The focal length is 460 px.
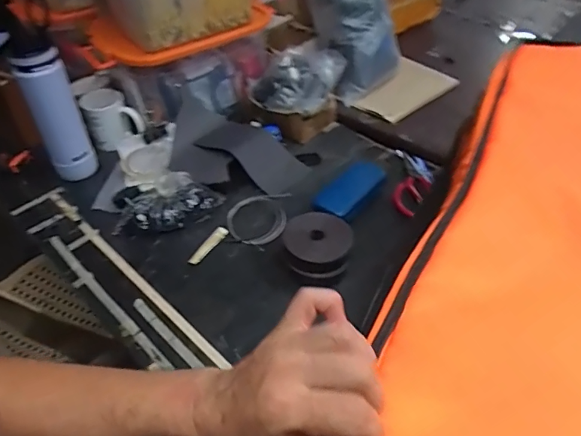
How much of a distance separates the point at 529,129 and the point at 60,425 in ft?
1.805

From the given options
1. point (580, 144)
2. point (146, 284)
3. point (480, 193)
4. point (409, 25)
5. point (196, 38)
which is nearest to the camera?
point (480, 193)

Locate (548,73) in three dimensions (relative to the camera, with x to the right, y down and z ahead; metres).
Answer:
(0.334, -0.187, 0.618)

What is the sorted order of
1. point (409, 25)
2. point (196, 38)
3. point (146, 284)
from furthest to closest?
point (409, 25)
point (196, 38)
point (146, 284)

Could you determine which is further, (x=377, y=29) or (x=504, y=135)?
(x=377, y=29)

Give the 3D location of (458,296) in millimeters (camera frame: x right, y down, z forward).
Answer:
(141, 66, 397)

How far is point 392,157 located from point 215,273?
428mm

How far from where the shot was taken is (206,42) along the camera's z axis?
835 mm

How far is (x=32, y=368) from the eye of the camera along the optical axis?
378 millimetres

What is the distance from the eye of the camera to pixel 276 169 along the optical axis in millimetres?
852

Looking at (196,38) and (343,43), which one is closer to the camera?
(196,38)

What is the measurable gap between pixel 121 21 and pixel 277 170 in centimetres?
40.1

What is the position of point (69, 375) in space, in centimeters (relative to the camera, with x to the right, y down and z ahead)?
(-18.8, 13.4, 37.5)

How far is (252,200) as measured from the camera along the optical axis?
0.764m

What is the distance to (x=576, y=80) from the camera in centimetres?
60.6

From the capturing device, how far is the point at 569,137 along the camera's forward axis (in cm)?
52.8

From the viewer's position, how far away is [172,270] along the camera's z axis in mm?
672

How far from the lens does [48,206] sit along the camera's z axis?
2.643ft

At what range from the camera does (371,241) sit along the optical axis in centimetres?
70.8

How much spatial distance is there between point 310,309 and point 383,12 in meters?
0.819

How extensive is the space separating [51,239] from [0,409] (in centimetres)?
43.3

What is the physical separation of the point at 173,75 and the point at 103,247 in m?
0.351
